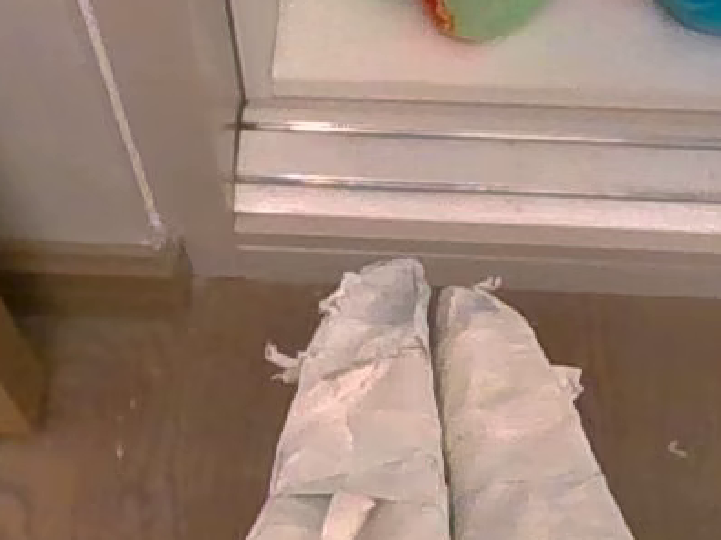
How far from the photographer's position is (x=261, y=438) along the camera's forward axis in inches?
29.86

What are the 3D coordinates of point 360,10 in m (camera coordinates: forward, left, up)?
(0.828, 0.003, 0.177)

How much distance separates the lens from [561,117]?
799 millimetres

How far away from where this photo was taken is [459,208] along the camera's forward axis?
0.769m

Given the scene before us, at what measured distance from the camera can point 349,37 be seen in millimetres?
819

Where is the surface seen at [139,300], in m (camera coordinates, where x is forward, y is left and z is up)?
(0.788, 0.150, -0.020)

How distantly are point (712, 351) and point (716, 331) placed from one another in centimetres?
1.5

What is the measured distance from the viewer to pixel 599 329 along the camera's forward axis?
2.627 ft

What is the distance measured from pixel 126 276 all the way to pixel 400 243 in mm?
178

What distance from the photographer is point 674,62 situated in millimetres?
810

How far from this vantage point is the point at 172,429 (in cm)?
76.6

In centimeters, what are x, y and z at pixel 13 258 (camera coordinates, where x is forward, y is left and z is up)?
(75.6, 22.5, 0.7)

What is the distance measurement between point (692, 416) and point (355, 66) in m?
0.319

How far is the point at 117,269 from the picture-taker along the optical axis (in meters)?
0.763

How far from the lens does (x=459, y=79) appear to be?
80.3 centimetres
